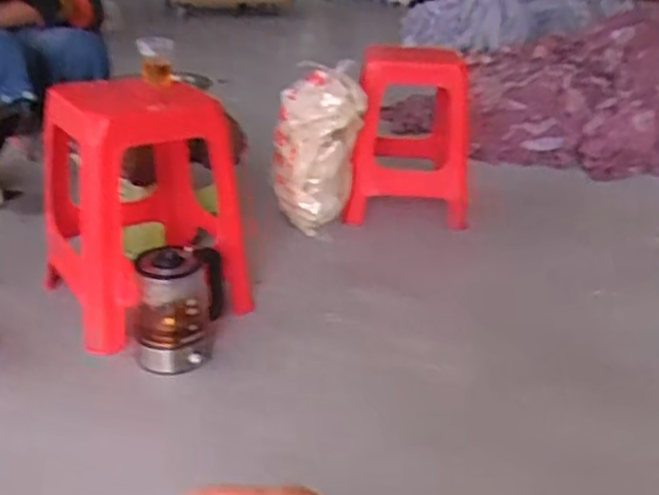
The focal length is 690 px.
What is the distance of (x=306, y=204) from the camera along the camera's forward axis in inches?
67.45

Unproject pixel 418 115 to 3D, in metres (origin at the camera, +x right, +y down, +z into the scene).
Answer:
(0.361, -0.532, 2.774)

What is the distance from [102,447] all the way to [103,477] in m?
0.060

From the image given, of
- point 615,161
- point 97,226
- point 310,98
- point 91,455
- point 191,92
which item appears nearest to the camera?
point 91,455

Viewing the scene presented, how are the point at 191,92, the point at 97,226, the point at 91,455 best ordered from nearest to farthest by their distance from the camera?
the point at 91,455 < the point at 97,226 < the point at 191,92

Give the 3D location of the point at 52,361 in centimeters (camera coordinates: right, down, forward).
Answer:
(-49.2, 20.2, 121.7)

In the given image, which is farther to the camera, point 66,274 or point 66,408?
point 66,274

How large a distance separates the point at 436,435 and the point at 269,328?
1.249ft

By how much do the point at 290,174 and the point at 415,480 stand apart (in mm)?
868

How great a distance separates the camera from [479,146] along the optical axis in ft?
8.290

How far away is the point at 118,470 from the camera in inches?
39.52

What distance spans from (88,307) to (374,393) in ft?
1.784

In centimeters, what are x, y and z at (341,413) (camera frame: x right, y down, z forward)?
(2.1, 28.9, 119.3)

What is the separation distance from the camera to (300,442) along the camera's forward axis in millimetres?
1111

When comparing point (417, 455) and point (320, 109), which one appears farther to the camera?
point (320, 109)

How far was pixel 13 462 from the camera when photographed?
3.257 feet

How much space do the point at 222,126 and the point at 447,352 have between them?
0.624 m

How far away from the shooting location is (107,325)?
1.235 meters

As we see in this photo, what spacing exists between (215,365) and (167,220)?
0.501m

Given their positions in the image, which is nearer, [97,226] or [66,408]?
[66,408]

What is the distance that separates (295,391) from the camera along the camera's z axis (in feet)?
3.973

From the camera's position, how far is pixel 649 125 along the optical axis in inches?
98.63

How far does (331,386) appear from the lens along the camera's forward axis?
1247 millimetres
